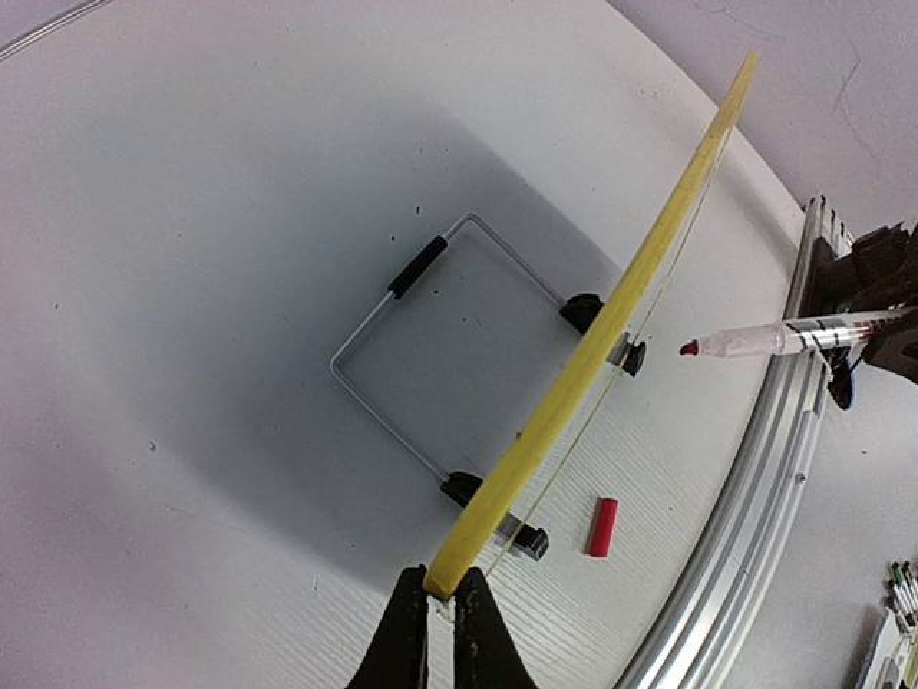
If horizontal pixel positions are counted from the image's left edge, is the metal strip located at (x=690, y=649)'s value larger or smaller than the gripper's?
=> larger
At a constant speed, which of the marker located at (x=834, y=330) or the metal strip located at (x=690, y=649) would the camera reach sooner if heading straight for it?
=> the marker
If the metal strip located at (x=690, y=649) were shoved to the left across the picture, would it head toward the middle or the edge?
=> the middle
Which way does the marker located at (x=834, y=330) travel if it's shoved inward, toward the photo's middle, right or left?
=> left
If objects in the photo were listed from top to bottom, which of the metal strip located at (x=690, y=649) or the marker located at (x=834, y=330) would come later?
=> the metal strip
